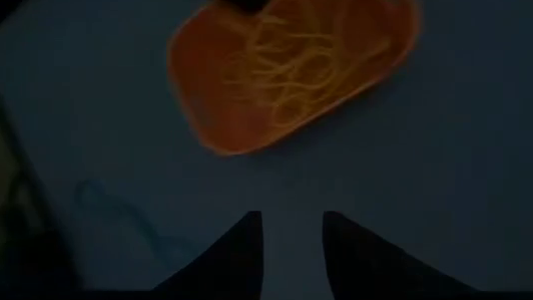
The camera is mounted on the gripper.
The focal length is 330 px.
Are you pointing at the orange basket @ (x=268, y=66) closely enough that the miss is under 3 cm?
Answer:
nope
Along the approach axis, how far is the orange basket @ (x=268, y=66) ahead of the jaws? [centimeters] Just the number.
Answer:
16.9
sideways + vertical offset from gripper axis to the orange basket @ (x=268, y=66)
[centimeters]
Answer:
left: 0.9, up: 4.1
